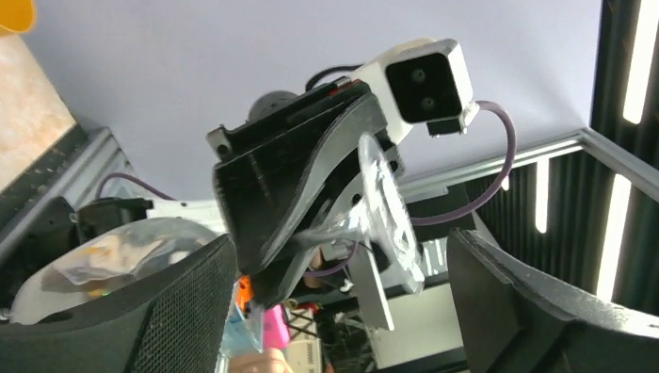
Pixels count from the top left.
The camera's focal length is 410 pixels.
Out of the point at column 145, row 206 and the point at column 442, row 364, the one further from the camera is the point at column 442, row 364.
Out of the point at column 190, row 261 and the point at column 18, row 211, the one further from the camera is the point at column 18, row 211.
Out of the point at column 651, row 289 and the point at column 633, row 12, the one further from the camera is the point at column 651, row 289.
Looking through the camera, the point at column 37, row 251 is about 491 mm away.
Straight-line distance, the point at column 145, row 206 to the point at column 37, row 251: 135 mm.
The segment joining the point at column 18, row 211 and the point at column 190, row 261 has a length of 539 mm.
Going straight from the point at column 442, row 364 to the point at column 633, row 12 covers 3583 mm.
